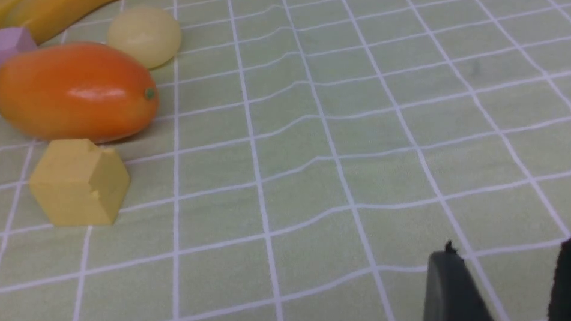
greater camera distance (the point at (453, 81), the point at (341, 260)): point at (453, 81)
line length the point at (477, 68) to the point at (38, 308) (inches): 11.8
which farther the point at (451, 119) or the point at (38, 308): point at (451, 119)
